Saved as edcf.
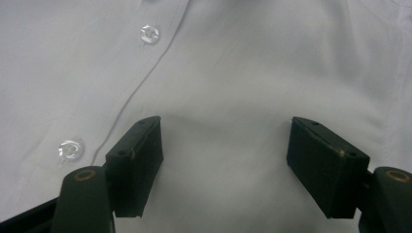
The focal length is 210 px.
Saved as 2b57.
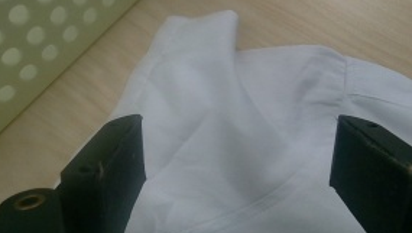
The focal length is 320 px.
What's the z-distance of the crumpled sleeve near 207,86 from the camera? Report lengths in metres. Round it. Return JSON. {"result_m": 0.16}
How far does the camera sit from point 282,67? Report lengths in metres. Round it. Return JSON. {"result_m": 0.17}
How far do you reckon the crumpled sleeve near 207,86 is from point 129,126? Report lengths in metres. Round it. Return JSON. {"result_m": 0.07}
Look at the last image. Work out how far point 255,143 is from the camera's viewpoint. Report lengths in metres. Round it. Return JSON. {"result_m": 0.16}
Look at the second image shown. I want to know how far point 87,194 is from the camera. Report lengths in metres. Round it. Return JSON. {"result_m": 0.07}
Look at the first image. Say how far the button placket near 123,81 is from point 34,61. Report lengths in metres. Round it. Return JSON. {"result_m": 0.05}
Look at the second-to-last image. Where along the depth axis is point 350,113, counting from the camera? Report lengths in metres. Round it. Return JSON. {"result_m": 0.11}
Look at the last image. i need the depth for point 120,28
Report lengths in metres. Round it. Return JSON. {"result_m": 0.20}
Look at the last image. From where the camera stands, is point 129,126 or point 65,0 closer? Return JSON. {"result": "point 129,126"}
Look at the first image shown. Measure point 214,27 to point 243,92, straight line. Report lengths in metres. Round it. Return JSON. {"result_m": 0.04}
